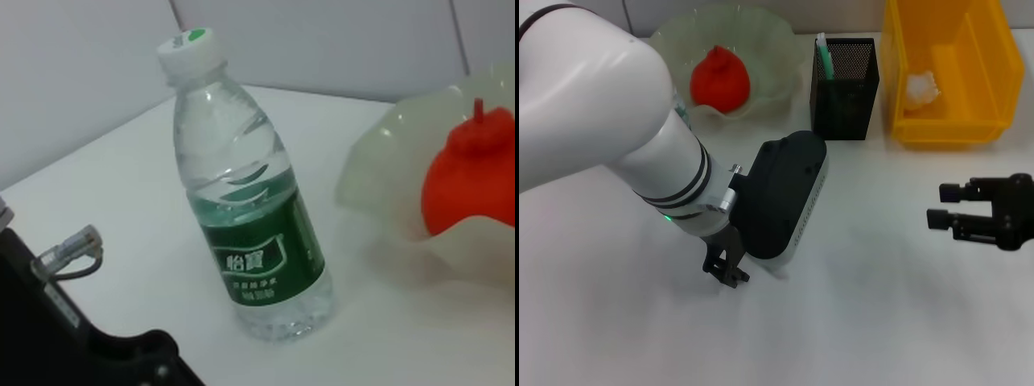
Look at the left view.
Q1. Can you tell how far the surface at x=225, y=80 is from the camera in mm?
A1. About 436 mm.

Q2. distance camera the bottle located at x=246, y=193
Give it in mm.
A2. The bottle located at x=246, y=193 sits about 439 mm away.

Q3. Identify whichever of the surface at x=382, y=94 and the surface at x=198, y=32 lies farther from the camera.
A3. The surface at x=382, y=94 is more distant.

